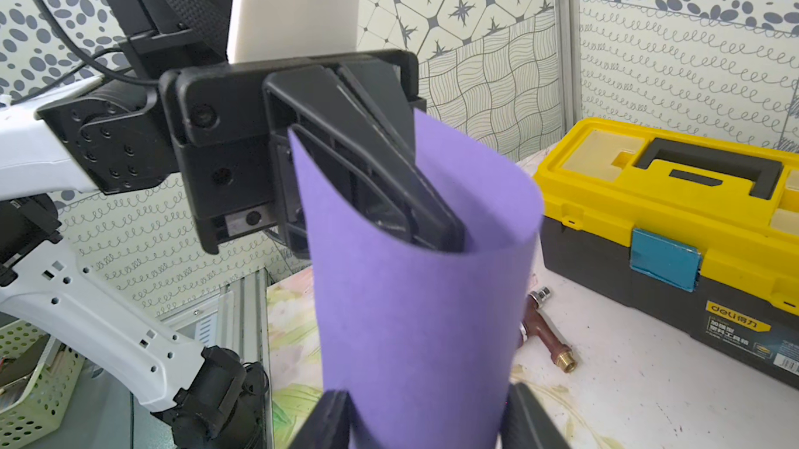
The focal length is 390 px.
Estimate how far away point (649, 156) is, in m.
0.489
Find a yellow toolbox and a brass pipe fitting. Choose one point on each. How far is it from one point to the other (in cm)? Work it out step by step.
Yellow toolbox: pixel (744, 215), depth ≈ 38.7 cm
Brass pipe fitting: pixel (547, 331), depth ≈ 51.7 cm
Offset across the image ≈ 21.6 cm
Depth offset = 51.7 - 38.7 = 13.0 cm
Total distance = sqrt(offset across the image^2 + depth offset^2) = sqrt(21.6^2 + 13.0^2) = 25.2 cm
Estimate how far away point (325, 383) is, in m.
0.097
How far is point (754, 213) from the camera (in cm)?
38.5
